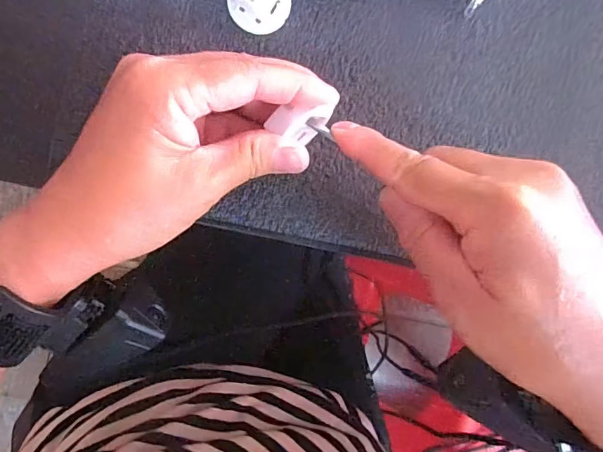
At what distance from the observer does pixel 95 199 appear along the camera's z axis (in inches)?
6.97

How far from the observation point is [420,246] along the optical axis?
199mm

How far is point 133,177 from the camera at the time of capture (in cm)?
17.7

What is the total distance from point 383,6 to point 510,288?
172 mm

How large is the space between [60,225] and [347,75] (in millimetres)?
167

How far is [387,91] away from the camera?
26.5cm

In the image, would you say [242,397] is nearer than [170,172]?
No

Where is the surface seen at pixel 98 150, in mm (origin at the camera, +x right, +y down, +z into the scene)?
(-81, -30, 178)

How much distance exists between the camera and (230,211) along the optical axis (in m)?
0.241

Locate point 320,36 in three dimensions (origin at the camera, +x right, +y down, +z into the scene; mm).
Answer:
(9, -102, 256)

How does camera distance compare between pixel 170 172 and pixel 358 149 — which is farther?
pixel 358 149

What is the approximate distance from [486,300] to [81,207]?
0.158 meters

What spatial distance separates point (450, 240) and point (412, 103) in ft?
0.347

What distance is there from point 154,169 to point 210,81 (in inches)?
1.59

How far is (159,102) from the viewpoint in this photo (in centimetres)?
17.4

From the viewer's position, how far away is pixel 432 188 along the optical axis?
189 mm

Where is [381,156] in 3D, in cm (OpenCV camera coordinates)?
(3.3, -3.0, 20.3)

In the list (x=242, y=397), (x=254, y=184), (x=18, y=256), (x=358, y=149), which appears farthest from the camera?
(x=242, y=397)

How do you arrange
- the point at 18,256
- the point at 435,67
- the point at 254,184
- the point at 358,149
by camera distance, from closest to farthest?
the point at 18,256
the point at 358,149
the point at 254,184
the point at 435,67

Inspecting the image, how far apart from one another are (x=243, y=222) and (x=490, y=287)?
121mm

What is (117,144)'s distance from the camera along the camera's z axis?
0.581 feet

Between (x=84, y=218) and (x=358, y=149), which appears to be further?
(x=358, y=149)

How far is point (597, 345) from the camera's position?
17.7cm
